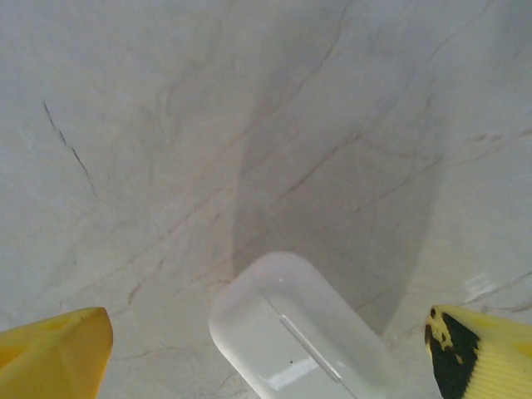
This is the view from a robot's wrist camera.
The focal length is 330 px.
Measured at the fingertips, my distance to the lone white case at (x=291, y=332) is 3.1 cm.
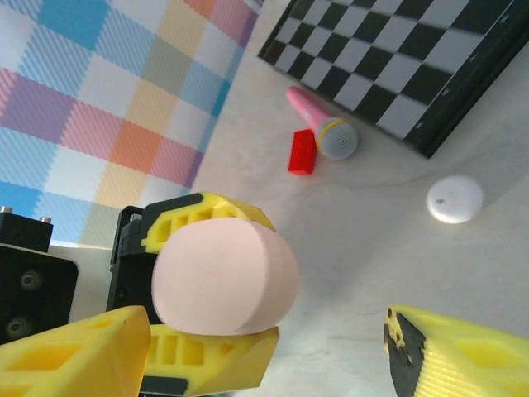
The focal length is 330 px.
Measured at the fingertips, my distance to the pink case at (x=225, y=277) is 2.2 cm.
